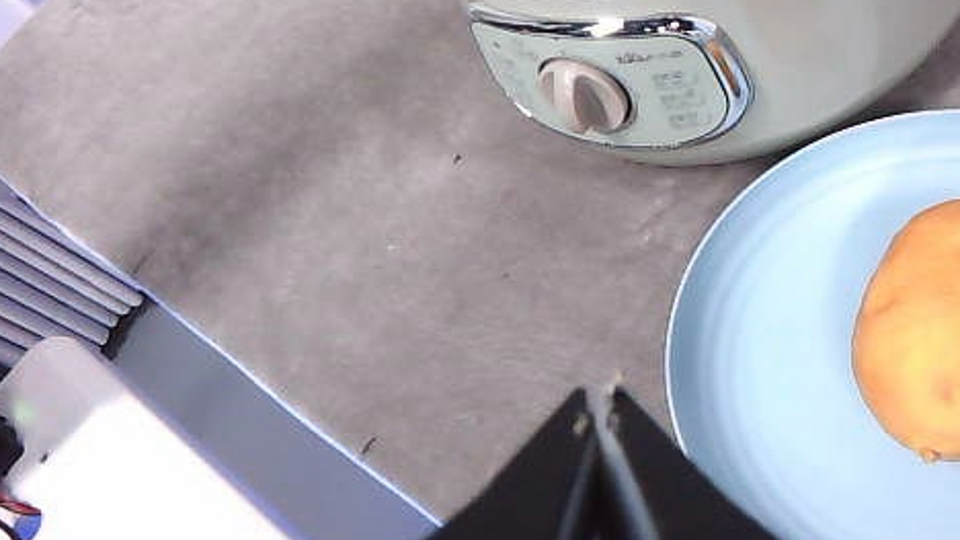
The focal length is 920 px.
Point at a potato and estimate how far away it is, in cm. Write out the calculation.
Pixel: (952, 325)
Endpoints: (952, 200), (952, 460)
Apparent span = 460 - 200 = 260 px
True span ≈ 8.8 cm
Depth = focal length × true span / apparent span = 920 × 8.8 / 260 = 31.1 cm
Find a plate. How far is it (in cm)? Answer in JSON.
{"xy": [788, 362], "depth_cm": 37.0}
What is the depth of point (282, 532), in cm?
43.2
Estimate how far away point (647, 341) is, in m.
0.402
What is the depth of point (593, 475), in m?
0.111
